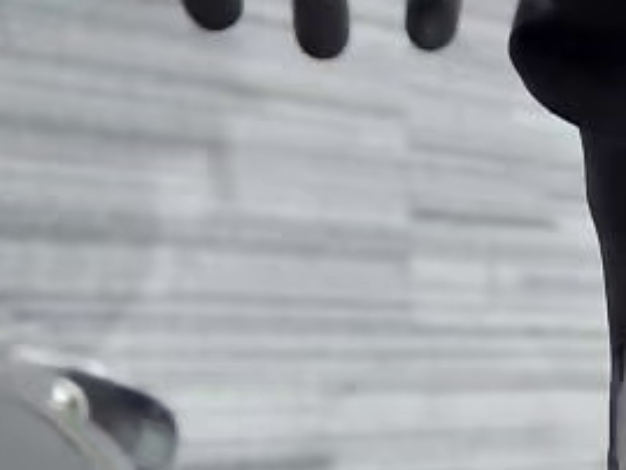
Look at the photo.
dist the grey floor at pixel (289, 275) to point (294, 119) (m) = 0.150
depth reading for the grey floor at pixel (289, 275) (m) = 0.640
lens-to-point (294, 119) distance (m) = 0.671
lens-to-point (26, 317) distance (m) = 0.562
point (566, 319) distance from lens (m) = 0.732
